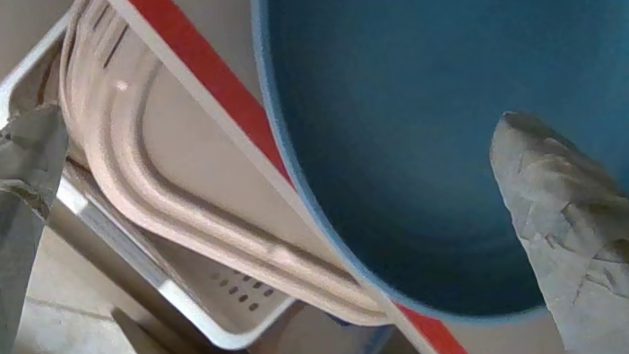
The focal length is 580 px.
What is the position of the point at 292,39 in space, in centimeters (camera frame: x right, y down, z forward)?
(-0.6, -3.8, 16.2)

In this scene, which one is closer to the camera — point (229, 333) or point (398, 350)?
point (229, 333)

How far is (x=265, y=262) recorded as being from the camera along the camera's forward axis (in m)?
0.29

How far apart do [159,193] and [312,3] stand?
12.8cm

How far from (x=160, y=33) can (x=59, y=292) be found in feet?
1.81

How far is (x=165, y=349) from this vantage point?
0.55 m

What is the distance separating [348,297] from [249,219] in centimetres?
7.5

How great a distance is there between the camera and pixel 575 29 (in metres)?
0.24

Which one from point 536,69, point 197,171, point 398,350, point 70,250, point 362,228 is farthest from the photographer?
point 70,250

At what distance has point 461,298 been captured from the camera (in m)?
0.20

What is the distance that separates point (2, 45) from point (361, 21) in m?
0.44

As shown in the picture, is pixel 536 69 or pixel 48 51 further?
pixel 48 51

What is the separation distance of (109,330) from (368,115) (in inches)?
22.39

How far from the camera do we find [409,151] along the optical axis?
0.20 meters

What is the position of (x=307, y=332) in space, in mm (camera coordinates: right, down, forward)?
(-7, 134, 506)

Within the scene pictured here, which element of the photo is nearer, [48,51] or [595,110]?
[595,110]

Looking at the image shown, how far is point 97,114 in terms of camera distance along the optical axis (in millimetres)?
245

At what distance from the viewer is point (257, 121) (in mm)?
170

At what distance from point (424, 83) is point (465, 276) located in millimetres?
67

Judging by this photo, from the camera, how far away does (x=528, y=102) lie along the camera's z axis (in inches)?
9.07

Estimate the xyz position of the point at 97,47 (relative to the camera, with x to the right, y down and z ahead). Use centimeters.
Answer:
(-9.6, -5.8, 24.7)

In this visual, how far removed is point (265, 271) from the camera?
294 mm

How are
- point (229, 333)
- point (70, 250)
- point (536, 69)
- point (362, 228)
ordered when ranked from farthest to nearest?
point (70, 250), point (229, 333), point (536, 69), point (362, 228)
